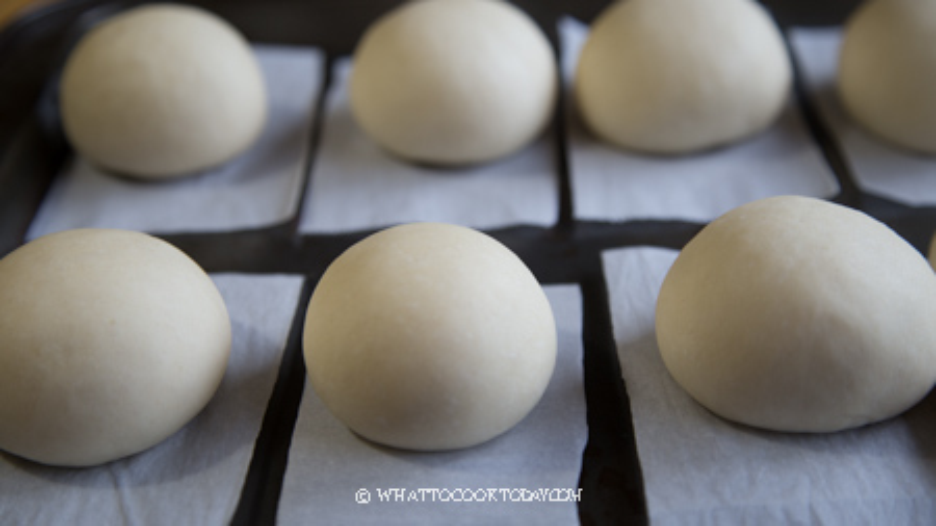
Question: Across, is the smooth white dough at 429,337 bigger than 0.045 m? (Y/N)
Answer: Y

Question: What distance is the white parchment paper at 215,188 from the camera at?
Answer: 0.421 m

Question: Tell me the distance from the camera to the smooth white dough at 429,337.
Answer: 0.317 m

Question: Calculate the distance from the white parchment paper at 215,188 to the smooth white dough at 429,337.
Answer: 0.131 m

